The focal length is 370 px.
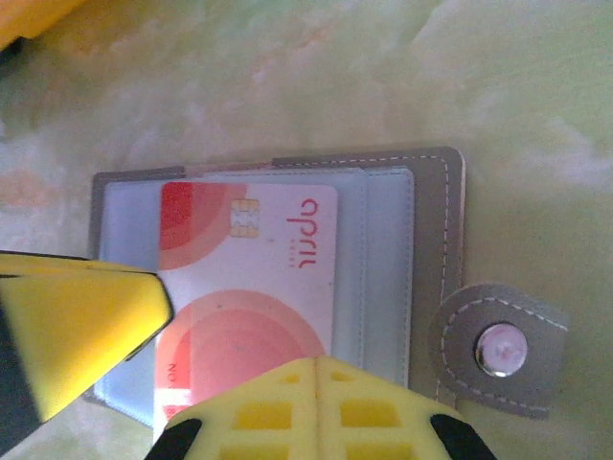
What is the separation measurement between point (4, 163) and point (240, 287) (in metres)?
0.223

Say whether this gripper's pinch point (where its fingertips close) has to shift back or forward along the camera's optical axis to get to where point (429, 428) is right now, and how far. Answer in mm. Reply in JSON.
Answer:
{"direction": "back", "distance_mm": 33}

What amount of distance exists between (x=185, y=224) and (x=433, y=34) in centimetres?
9.1

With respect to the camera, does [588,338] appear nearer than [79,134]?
Yes

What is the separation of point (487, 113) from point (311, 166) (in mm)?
50

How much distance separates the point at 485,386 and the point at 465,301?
0.021 metres

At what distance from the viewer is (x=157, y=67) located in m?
0.160

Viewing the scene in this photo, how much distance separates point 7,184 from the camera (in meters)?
0.233

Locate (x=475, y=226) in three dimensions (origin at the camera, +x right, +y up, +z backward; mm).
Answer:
(42, 1, -94)

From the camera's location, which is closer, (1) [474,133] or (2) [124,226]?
(1) [474,133]

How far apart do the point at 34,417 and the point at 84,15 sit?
19.6 centimetres

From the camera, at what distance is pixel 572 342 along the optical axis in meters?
0.083

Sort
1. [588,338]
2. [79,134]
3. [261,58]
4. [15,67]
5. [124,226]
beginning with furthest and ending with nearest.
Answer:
[15,67]
[79,134]
[124,226]
[261,58]
[588,338]

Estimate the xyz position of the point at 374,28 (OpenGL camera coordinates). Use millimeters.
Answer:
(19, 60, -110)

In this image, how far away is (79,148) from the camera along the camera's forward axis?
0.627 feet

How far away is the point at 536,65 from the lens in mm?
88

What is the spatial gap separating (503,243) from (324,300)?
0.048 metres

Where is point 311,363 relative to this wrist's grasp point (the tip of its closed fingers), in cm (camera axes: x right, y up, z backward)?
(-0.1, 0.6, 0.7)

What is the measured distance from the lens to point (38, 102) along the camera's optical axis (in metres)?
0.215

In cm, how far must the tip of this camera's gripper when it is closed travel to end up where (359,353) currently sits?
1.4

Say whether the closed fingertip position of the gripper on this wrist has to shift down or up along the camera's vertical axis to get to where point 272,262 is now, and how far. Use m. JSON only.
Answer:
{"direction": "up", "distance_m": 0.027}

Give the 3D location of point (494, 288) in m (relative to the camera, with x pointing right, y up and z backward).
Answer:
(0.045, -0.014, -0.091)

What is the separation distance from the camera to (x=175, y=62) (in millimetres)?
155

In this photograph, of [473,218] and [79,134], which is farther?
[79,134]

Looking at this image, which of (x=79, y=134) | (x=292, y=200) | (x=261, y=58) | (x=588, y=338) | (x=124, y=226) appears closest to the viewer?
(x=588, y=338)

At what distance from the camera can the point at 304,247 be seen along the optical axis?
4.17 inches

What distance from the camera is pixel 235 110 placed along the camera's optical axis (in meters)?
0.137
